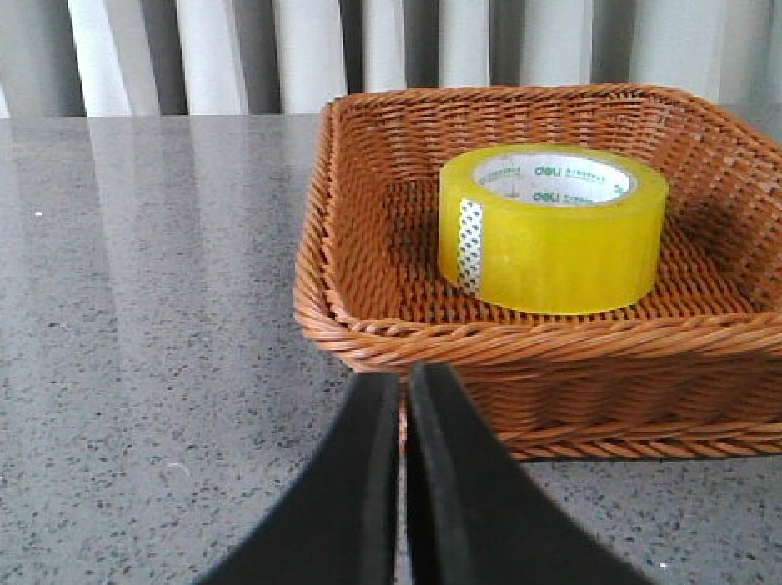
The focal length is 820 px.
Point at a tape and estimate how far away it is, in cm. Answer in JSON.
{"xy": [547, 227], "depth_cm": 36.2}
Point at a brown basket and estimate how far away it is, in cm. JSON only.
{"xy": [677, 379], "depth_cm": 27.6}
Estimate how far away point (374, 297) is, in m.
0.358
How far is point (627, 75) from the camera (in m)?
0.795
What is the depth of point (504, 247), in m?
0.374
